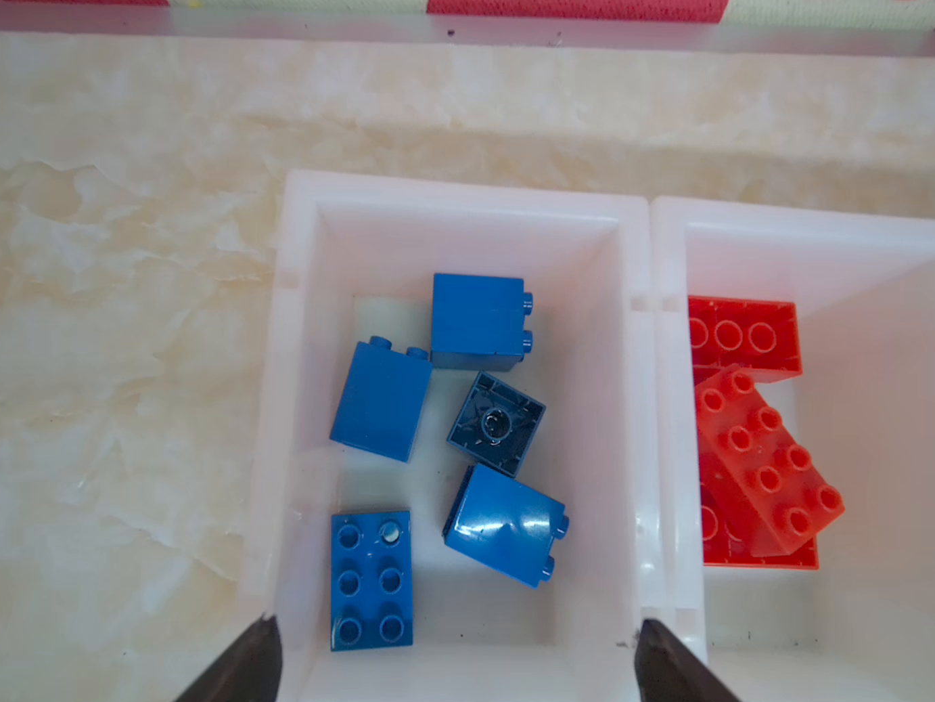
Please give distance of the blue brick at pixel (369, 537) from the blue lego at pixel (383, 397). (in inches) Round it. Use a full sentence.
The direct distance between the blue brick at pixel (369, 537) and the blue lego at pixel (383, 397) works out to 2 inches.
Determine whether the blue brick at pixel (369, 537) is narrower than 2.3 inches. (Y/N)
Y
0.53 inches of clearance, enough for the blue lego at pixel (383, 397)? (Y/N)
N
